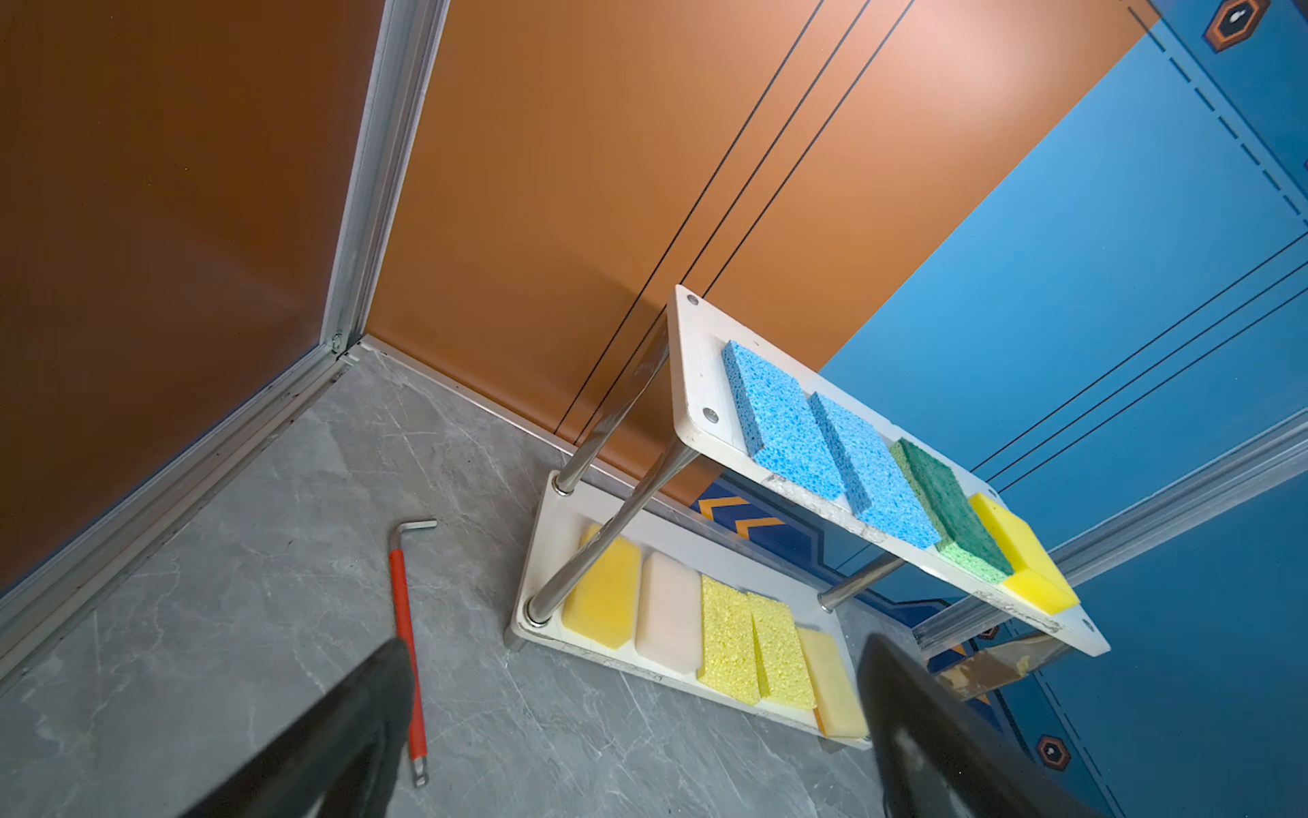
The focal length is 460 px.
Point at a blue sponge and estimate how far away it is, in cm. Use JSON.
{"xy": [783, 438], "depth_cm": 31.3}
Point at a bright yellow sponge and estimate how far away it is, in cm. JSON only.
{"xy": [1037, 583], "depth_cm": 39.1}
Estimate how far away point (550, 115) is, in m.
0.520
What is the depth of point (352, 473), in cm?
51.9
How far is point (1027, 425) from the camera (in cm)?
68.7
